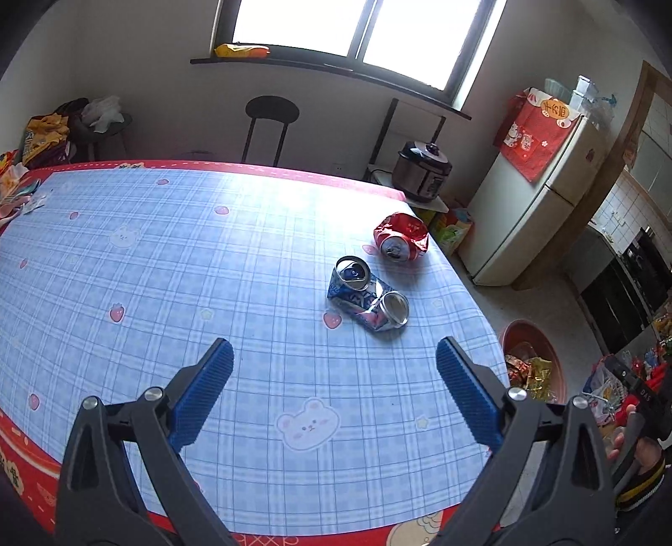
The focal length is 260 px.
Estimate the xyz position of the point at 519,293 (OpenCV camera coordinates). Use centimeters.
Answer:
(151.1, 19.4, 174.1)

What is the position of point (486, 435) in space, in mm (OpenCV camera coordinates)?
(49, 55, 62)

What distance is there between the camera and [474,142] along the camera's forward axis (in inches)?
54.96

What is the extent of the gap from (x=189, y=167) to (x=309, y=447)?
0.586m

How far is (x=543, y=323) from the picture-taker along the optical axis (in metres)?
1.593

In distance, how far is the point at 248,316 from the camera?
0.307 metres

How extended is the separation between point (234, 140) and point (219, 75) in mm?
378

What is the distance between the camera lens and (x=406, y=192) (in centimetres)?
123.3

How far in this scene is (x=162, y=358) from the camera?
0.237 m

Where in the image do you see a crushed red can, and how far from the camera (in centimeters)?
[401,239], 40.0 centimeters

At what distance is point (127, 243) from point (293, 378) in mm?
339

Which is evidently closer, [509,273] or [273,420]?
[273,420]

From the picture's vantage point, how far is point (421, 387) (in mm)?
295

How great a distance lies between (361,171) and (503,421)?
5.196 ft

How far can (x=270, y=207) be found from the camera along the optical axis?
457 mm

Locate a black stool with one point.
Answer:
[271, 111]

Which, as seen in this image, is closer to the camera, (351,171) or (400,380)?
(400,380)

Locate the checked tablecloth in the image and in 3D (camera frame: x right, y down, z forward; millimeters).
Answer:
[168,260], at (-247, -14, 324)

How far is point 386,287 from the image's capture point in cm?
38.9
